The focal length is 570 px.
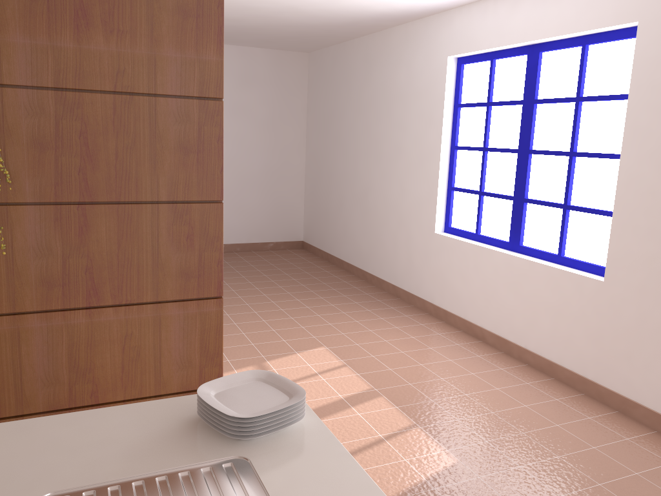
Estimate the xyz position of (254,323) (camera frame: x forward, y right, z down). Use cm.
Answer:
(454, -61, 60)

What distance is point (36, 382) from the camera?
2150 millimetres

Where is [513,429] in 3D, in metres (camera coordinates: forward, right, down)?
(3.02, 0.96, 0.95)

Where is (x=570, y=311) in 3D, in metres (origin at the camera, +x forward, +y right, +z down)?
(3.56, 1.50, 0.40)

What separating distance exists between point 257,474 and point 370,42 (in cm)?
524

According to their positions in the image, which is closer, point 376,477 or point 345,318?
point 376,477

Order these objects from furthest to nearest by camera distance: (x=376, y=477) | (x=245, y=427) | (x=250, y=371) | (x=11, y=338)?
1. (x=376, y=477)
2. (x=11, y=338)
3. (x=250, y=371)
4. (x=245, y=427)

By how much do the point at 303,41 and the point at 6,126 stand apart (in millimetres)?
4841

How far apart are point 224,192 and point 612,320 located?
4.92 m

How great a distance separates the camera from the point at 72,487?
3.58ft

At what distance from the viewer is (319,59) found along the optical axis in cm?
689

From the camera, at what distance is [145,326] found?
228cm

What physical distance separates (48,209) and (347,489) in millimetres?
1532

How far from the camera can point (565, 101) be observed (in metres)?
3.66

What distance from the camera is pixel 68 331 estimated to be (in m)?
2.16

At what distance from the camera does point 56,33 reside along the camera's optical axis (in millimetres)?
1963

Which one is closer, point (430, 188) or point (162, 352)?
point (162, 352)

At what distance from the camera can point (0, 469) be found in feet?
3.74

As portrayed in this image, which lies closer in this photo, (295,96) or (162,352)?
(162,352)

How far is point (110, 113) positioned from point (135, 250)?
1.69 feet

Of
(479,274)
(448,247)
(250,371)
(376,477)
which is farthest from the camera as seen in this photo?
(448,247)

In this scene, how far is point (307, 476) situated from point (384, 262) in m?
4.57

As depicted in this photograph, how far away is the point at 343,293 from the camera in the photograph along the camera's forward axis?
217 inches
